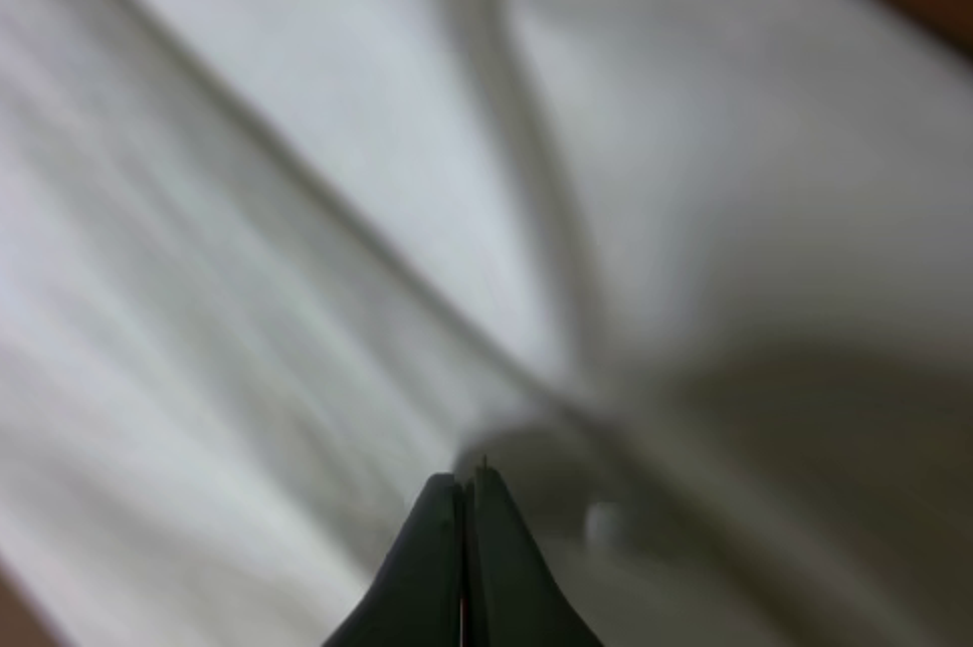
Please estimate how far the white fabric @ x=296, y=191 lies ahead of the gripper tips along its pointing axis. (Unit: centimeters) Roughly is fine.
Approximately 4 centimeters.
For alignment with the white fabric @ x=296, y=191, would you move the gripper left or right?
Left.
